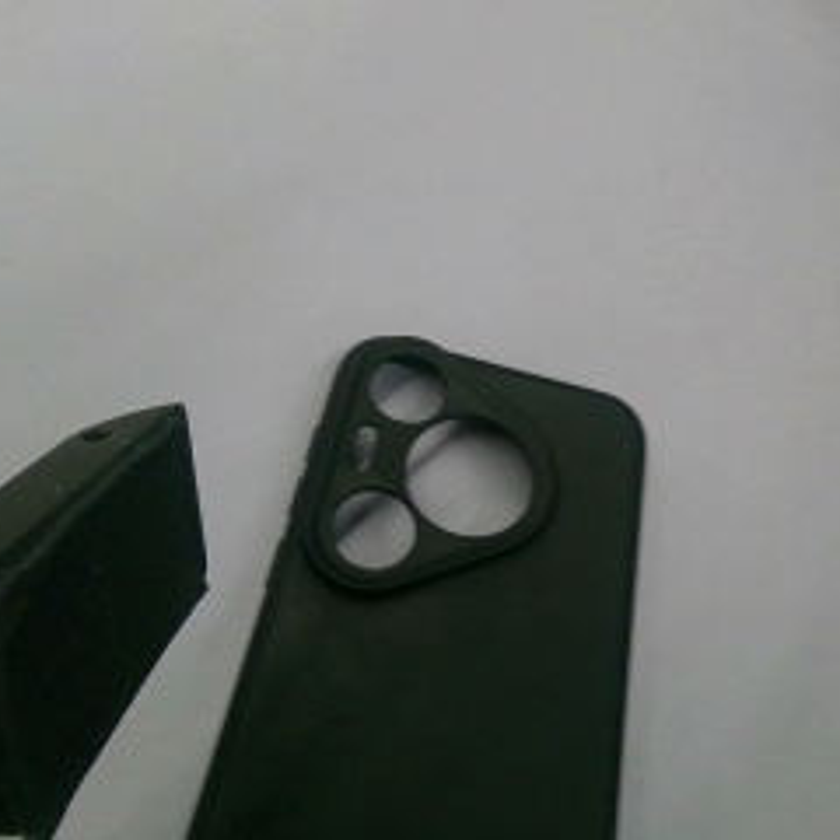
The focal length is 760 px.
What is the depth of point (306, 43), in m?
0.245
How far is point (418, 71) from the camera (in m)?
0.249
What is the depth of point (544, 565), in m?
0.166
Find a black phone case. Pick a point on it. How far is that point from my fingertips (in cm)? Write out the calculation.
Where the fingertips would meet: pixel (558, 433), depth ≈ 11.2 cm
Black phone case: pixel (425, 715), depth ≈ 14.7 cm
Ahead = object depth - fingertip depth = 14.7 - 11.2 = 3.5 cm
Right of the fingertips ≈ -2.2 cm
Down from the fingertips ≈ 5.5 cm
Distance = √(ahead² + right² + down²) = √(3.5² + (-2.2)² + 5.5²) = 6.9 cm
